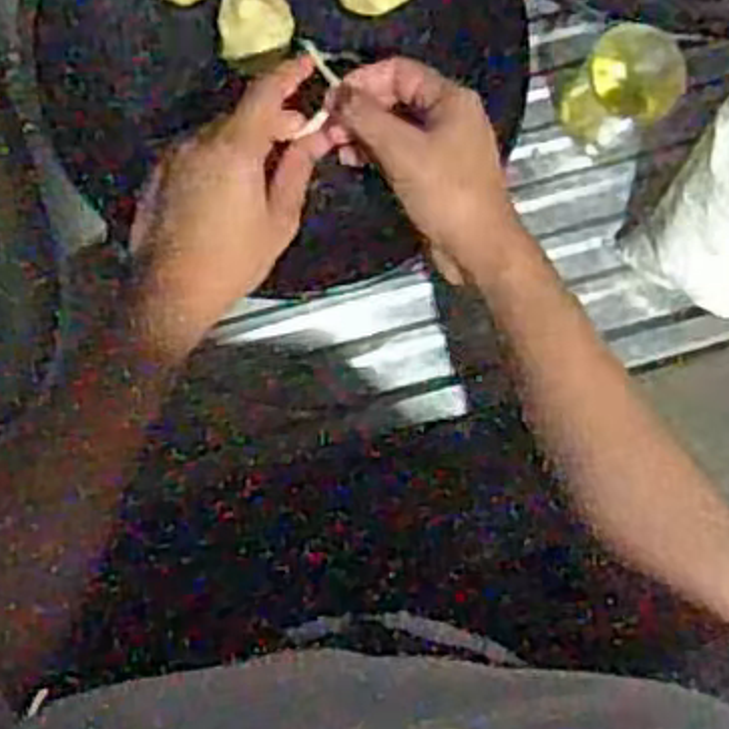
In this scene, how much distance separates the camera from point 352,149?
2.050ft

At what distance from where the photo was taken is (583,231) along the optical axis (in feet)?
2.231

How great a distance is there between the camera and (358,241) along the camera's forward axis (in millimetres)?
639

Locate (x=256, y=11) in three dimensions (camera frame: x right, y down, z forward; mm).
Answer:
(-56, -181, 622)

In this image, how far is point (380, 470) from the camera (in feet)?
2.166

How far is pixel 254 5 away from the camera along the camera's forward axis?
24.46 inches

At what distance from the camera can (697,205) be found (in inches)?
24.36

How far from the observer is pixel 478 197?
565 mm

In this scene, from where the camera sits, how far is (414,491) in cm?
66.3

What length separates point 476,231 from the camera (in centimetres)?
56.2
